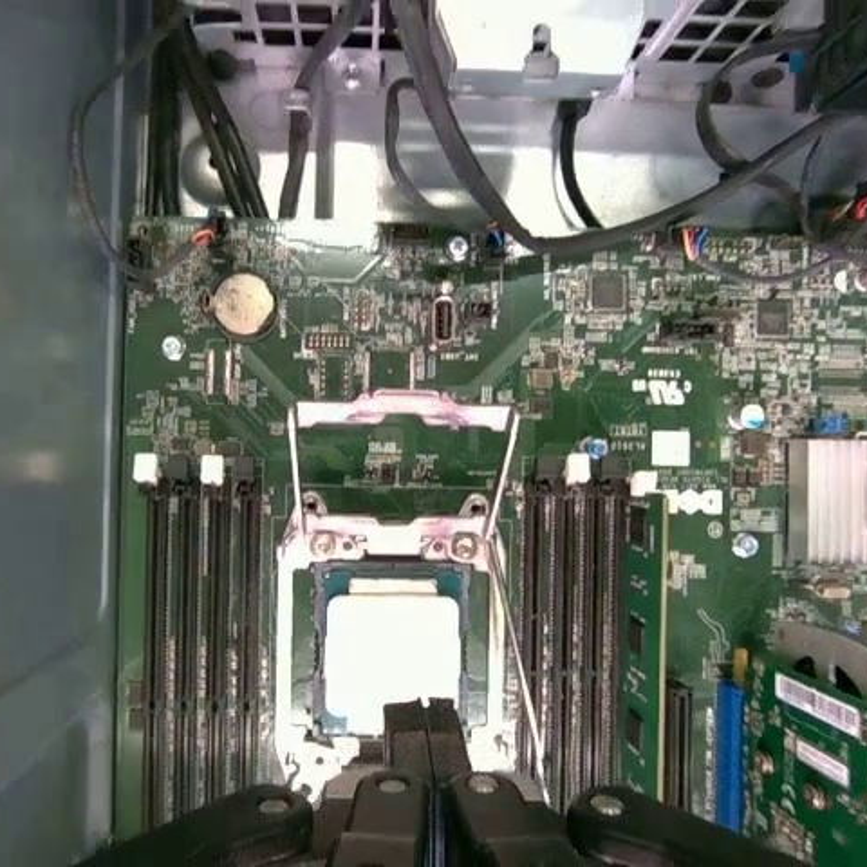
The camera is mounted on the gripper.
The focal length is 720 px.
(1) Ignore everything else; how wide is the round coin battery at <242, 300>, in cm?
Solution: The round coin battery at <242, 300>: about 2.3 centimetres.
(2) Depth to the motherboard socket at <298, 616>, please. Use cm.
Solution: It's 23.6 centimetres away.
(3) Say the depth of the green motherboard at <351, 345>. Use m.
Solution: It's roughly 0.241 metres from the lens.
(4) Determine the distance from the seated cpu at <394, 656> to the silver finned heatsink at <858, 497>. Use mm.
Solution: The distance is about 162 millimetres.
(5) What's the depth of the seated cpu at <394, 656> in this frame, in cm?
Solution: Maybe 23.0 centimetres.
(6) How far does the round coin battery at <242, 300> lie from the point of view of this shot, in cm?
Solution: Around 23.4 centimetres.
